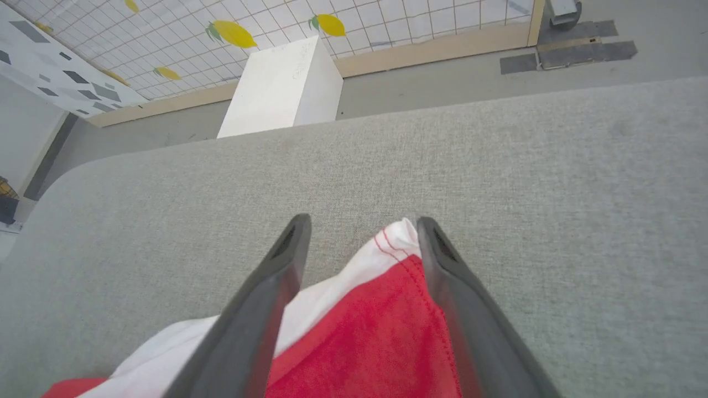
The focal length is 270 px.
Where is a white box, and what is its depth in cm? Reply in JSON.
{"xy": [289, 89], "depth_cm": 62.1}
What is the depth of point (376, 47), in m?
0.66
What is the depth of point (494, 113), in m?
0.19
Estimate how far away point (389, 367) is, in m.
0.13
